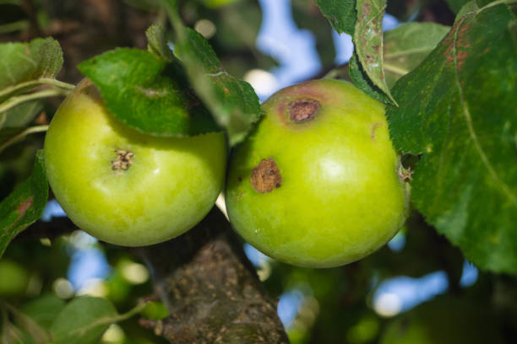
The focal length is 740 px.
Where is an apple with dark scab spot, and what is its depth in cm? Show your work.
Location: (317, 177)
Edge pixels: (295, 263), (342, 81)
Size in pixels = √((342 − 295)² + (263 − 81)²) = 188 px
Real size ≈ 6.8 cm
Distance = focal length × real size / size in pixels = 740 × 6.8 / 188 = 26.8 cm
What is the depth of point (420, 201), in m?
0.240
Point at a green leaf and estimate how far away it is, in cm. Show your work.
Location: (148, 93)
Edge pixels: (90, 59), (217, 130)
Size in pixels = √((217 − 90)² + (130 − 59)²) = 145 px
Real size ≈ 4.8 cm
Distance = focal length × real size / size in pixels = 740 × 4.8 / 145 = 24.5 cm
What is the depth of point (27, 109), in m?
0.316
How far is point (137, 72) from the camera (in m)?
0.243
